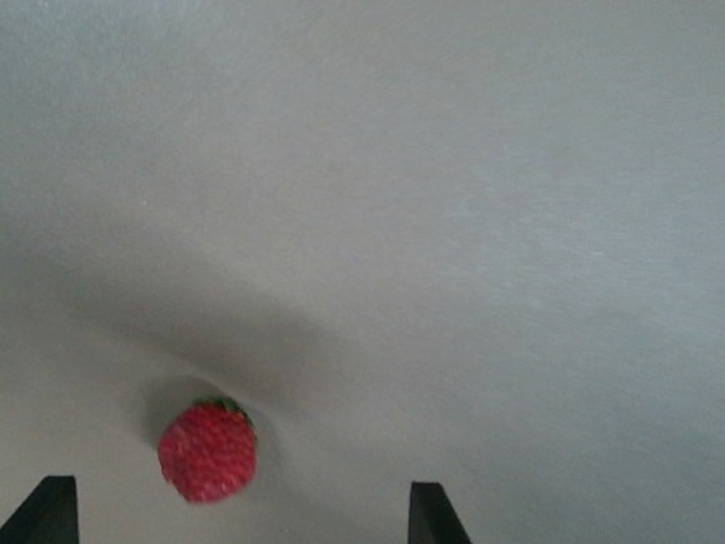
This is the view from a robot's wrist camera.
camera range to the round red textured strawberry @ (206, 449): 19.1 centimetres
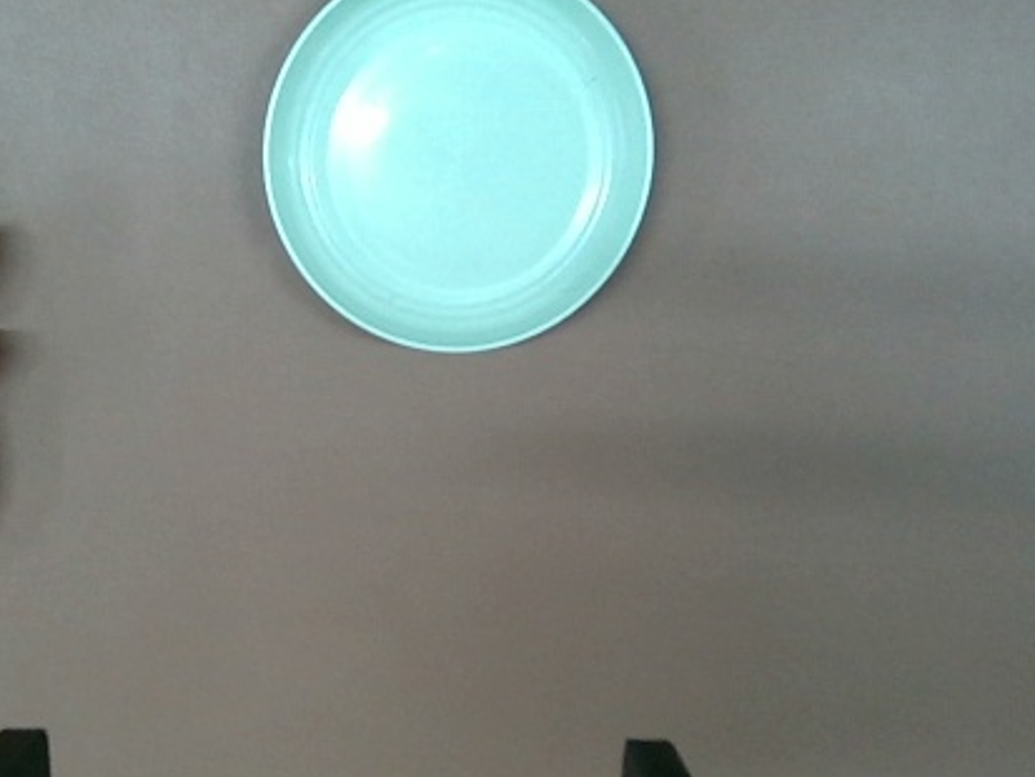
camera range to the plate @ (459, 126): 50.8 centimetres
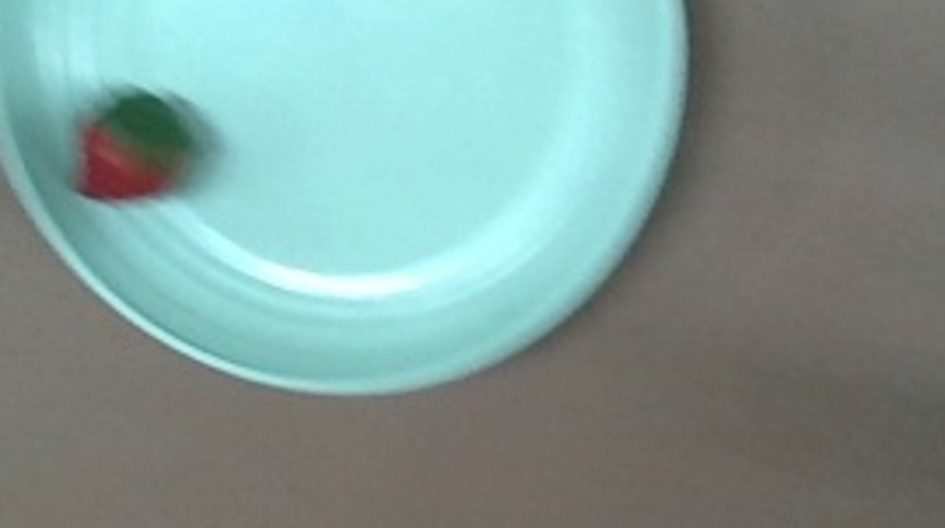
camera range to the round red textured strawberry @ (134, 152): 38.5 centimetres
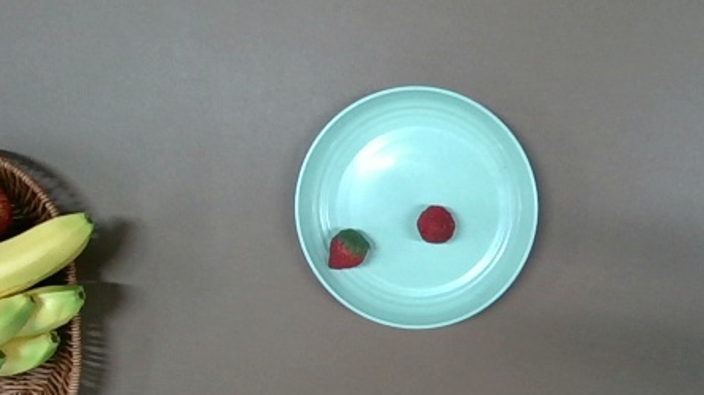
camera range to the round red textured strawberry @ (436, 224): 50.4 centimetres
